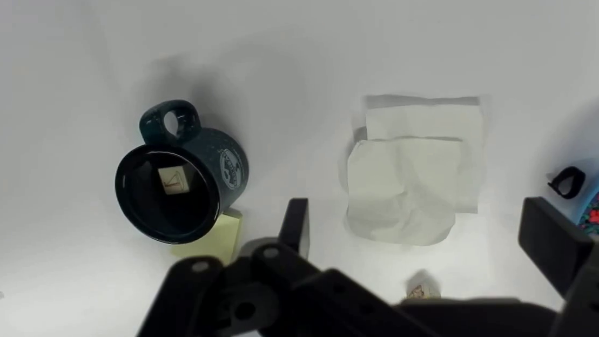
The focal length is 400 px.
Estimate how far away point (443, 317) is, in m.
0.09
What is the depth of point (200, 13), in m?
0.41
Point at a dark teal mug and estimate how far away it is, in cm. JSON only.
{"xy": [182, 174], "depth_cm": 42.0}
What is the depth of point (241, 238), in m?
0.49
